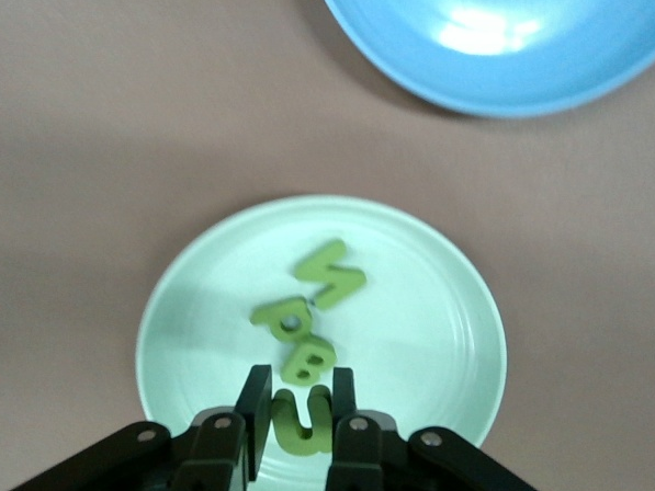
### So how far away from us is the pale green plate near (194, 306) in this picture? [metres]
0.23 metres

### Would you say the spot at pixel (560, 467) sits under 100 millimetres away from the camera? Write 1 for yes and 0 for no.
0

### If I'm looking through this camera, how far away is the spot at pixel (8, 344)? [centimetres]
25 centimetres

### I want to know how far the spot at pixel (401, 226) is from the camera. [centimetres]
22 centimetres

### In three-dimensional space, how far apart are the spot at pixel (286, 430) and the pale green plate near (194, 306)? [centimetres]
10 centimetres

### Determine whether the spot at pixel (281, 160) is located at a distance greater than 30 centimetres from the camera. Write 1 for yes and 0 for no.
0

